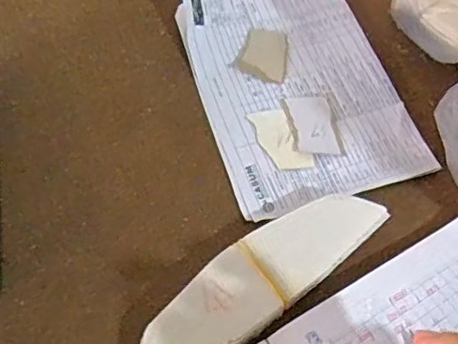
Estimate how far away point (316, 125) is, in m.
0.447
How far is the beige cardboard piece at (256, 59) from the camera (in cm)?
48.2
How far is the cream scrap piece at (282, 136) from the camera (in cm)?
43.9
